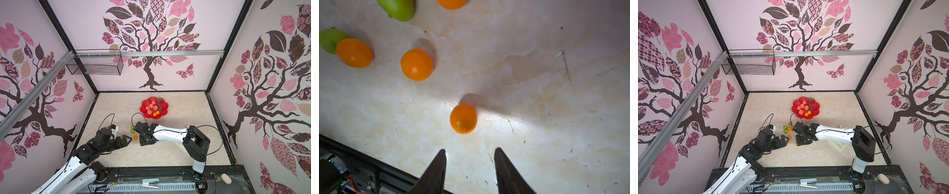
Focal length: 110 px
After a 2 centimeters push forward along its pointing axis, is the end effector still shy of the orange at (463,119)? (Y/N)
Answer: Y
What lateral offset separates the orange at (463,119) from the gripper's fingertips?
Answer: 0.7 centimeters left
